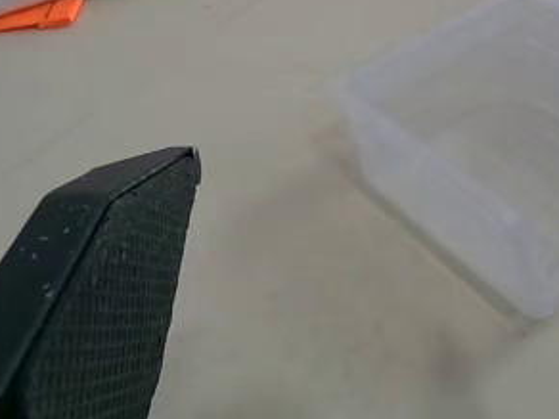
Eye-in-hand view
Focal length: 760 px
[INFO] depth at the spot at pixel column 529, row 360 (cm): 22.5
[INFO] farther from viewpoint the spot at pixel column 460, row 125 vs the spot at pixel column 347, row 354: spot at pixel column 460, row 125
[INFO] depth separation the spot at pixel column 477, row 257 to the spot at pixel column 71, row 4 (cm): 16.8
